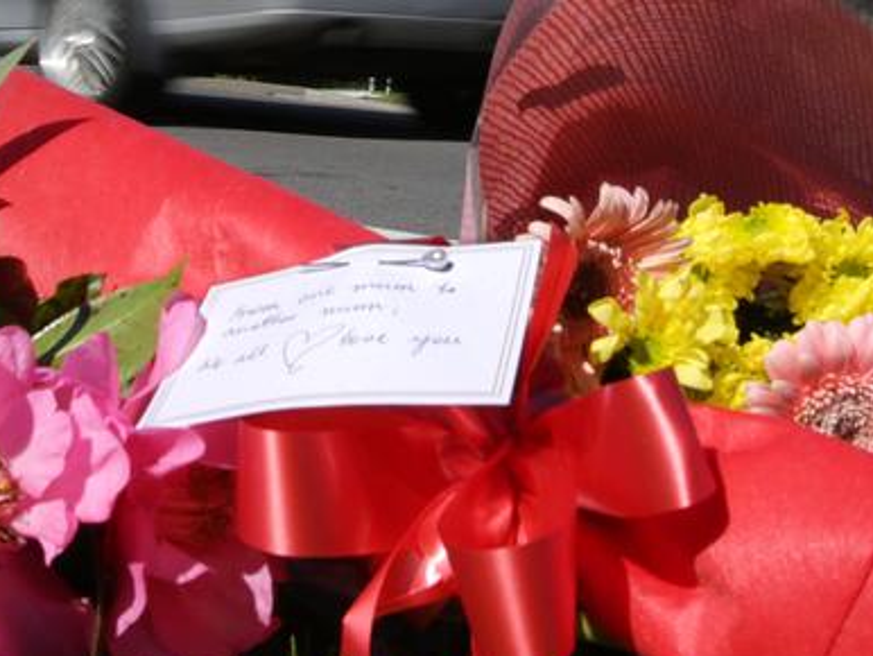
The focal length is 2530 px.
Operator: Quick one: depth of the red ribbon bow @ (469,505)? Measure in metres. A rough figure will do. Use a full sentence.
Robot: In camera coordinates, the red ribbon bow @ (469,505) has a depth of 0.75m.
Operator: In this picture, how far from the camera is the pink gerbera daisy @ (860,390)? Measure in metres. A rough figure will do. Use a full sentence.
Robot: The pink gerbera daisy @ (860,390) has a depth from the camera of 0.81m.
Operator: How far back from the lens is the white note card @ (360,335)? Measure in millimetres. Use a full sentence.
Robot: The white note card @ (360,335) has a depth from the camera of 736mm.
